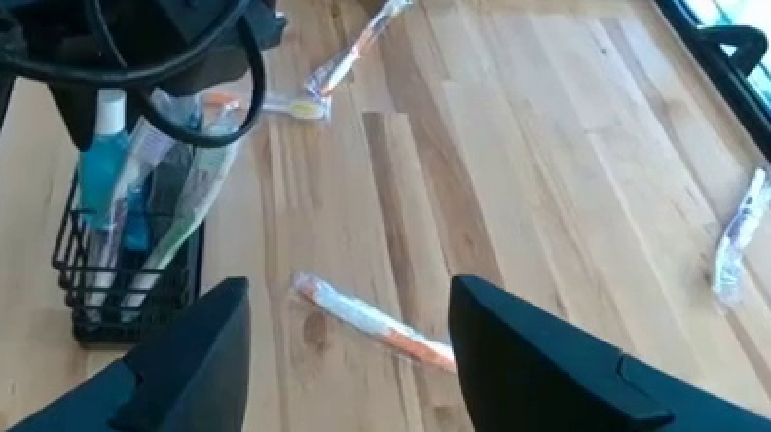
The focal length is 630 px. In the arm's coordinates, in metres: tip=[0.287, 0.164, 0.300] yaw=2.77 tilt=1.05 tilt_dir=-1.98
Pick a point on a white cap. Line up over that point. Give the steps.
White cap: at (108, 125)
Spot straight below the gripper: below the image
Error right in the image ≈ -0.104 m
Error up in the image ≈ 0.183 m
Image right, in the arm's axes = (cos(yaw), sin(yaw)) = (cos(2.77), sin(2.77)) = (-0.932, 0.363)
Image up, in the arm's axes = (-sin(yaw), cos(yaw)) = (-0.363, -0.932)
Move = error right × image right + error up × image up = -0.104 × (-0.932, 0.363) + 0.183 × (-0.363, -0.932) = (0.030, -0.208) m
Goal = tip + move = (0.287, 0.164) + (0.030, -0.208) = (0.317, -0.044) m
Length of the move = √(0.030² + (-0.208)²) = 0.210 m
Lined up before the move (within 0.02 m)? 0.210 ≥ 0.02, so no
